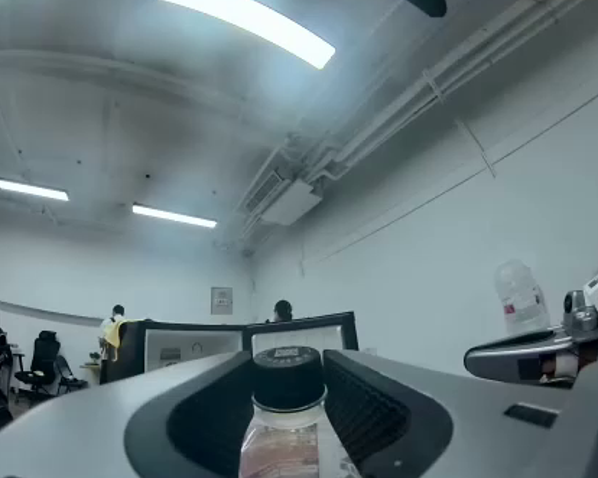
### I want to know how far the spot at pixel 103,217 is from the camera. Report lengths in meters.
3.12

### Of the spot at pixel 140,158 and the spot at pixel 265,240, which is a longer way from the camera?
spot at pixel 265,240

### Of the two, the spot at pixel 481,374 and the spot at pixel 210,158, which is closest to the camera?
spot at pixel 481,374

